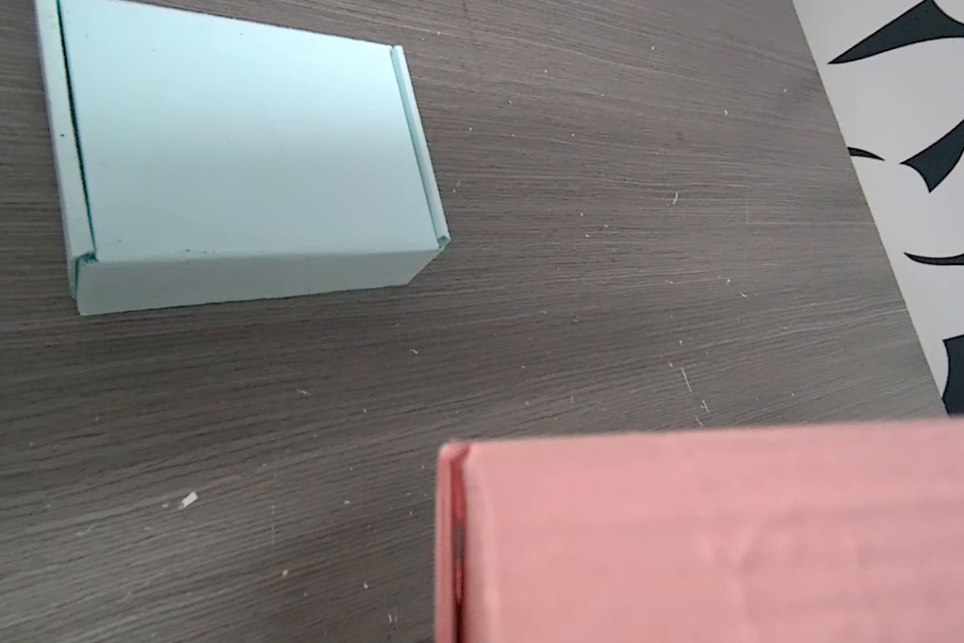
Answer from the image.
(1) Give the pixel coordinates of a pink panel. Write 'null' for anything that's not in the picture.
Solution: [904, 642]
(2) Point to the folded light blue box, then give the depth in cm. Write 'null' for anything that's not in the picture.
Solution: [236, 155], 25.3 centimeters
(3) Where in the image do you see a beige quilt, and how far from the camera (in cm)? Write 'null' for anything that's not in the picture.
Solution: null
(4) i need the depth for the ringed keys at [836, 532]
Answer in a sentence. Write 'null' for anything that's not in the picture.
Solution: null
